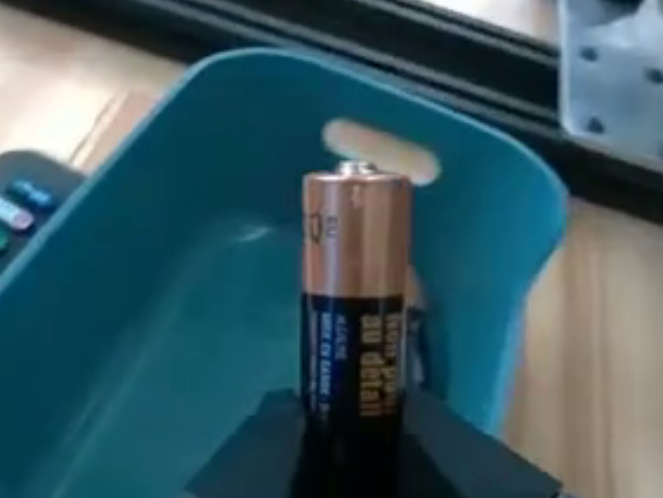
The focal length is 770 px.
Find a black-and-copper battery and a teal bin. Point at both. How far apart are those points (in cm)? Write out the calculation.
Black-and-copper battery: pixel (355, 197), depth ~ 9.0 cm
Teal bin: pixel (119, 352), depth ~ 20.2 cm
Gap in the image plane ~ 5.9 cm
Depth gap = 20.2 - 9.0 = 11.2 cm
Total distance = sqrt(gap in the image plane**2 + depth gap**2) = sqrt(5.9**2 + 11.2**2) = 12.7 cm
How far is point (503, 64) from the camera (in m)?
0.324
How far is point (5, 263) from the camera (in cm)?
19.7
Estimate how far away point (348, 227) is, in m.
0.091
